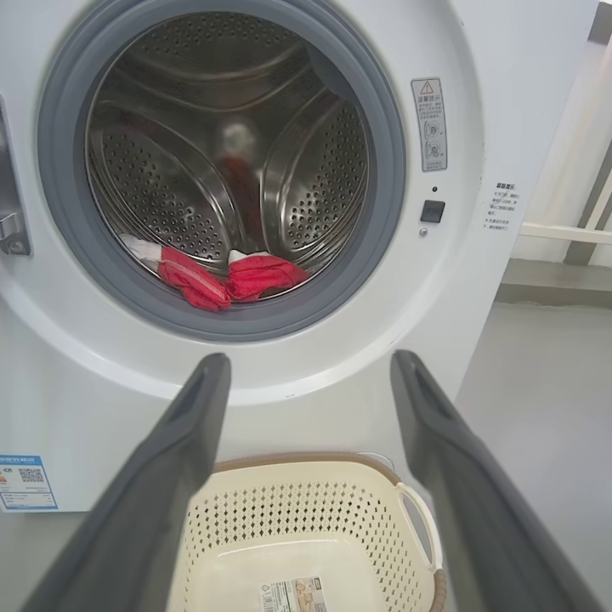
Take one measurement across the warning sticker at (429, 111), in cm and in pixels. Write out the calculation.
Actual span ~ 7.9 cm
Opposite edges: (425, 79), (437, 169)
Span in pixels = sqrt((437 - 425)**2 + (169 - 79)**2) = 91 px
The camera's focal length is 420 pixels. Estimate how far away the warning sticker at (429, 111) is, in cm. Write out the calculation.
Depth = focal length * actual span / span in pixels = 420 * 7.9 / 91 = 36.5 cm
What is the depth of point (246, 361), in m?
0.471
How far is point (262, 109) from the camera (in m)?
0.605
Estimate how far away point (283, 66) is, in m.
0.558
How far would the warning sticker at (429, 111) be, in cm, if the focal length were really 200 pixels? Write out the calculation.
Depth = focal length * actual span / span in pixels = 200 * 7.9 / 91 = 17.4 cm
